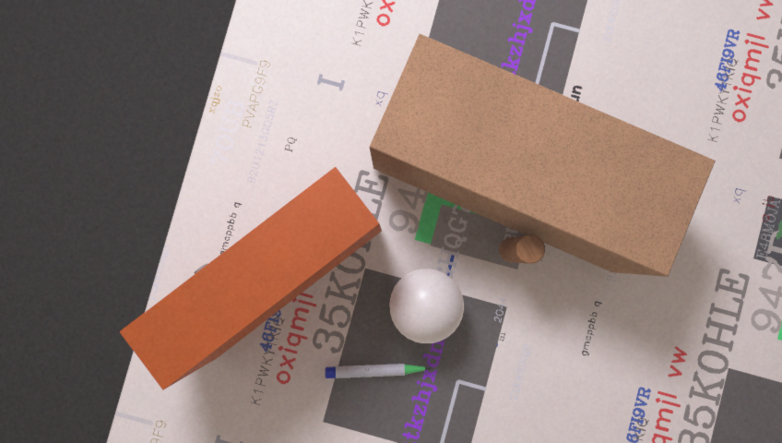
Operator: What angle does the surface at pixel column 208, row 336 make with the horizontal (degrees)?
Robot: 0°
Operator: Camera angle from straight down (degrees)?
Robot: 3°
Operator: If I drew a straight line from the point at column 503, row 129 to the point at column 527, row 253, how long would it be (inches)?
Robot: 4in
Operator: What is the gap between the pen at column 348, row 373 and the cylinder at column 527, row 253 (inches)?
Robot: 5in
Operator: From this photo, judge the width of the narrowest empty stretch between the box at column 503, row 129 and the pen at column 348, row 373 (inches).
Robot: 6in
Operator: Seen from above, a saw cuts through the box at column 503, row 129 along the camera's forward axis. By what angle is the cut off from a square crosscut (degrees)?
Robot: 24°
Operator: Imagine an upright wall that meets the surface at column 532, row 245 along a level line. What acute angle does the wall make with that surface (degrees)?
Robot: 90°
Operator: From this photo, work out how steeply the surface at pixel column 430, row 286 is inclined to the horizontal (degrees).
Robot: 35°
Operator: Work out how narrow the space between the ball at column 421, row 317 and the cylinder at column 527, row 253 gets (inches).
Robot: 2in
